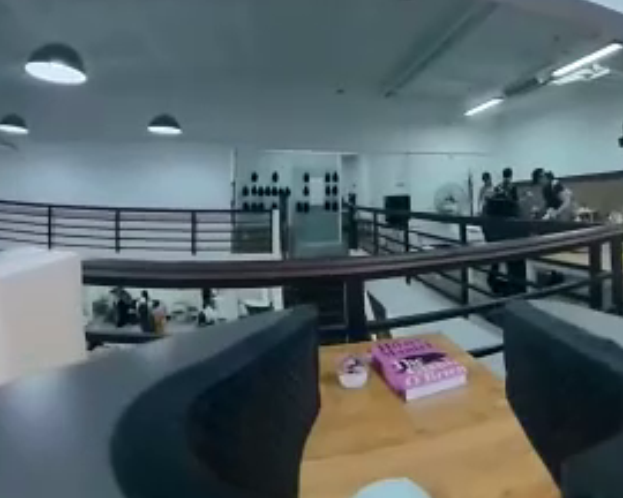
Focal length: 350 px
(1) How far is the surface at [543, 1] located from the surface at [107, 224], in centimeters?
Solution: 673.0 centimeters
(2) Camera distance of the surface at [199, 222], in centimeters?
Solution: 627.3 centimeters
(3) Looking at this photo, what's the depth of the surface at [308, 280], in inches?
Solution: 44.9 inches
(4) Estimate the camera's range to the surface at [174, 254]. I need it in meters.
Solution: 6.228 meters
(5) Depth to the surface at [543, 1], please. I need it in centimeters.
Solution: 112.0 centimeters
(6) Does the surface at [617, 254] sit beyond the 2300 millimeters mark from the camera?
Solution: nope
